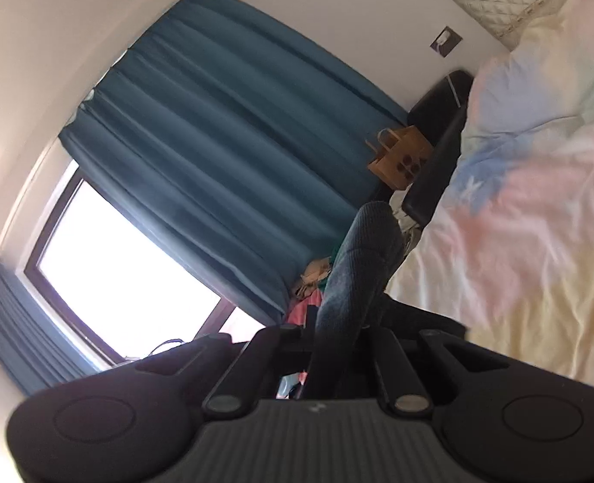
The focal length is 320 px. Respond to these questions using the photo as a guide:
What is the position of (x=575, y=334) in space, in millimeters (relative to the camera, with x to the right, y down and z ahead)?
(286, 100, 229)

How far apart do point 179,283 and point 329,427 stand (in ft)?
6.431

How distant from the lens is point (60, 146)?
160.6 centimetres

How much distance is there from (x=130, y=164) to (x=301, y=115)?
1.002 m

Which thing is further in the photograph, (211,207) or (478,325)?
(211,207)

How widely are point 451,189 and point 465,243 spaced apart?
8.55 inches

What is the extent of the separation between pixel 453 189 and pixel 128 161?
1640mm

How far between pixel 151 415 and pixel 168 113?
6.146 ft

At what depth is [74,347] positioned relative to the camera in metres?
1.620

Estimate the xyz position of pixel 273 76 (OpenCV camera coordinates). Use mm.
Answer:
(-149, -953, 1695)

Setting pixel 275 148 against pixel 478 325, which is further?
pixel 275 148

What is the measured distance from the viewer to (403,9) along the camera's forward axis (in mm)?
1048

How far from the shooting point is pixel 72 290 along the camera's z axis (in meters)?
1.796

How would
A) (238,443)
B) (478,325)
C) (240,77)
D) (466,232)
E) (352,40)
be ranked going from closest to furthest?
(238,443)
(478,325)
(466,232)
(352,40)
(240,77)

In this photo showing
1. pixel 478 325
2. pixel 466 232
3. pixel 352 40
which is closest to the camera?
pixel 478 325

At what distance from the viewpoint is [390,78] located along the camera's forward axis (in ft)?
5.090

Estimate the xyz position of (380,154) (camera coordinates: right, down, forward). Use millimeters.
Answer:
(410, -430, 1511)

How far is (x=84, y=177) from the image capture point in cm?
180.7

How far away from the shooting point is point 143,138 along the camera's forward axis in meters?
1.622

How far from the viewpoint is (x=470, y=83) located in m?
1.118

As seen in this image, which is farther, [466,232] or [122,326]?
[122,326]

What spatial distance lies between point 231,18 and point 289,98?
28.42 inches

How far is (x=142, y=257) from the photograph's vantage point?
72.67 inches
